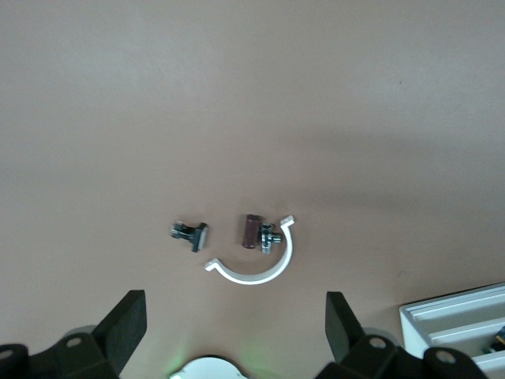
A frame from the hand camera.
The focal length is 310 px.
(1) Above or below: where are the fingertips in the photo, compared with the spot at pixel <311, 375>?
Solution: above
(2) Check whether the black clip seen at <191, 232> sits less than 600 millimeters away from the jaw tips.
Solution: yes
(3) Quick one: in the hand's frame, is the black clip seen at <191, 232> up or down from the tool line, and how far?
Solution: down: 51 millimeters
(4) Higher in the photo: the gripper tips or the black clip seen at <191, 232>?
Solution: the black clip seen at <191, 232>
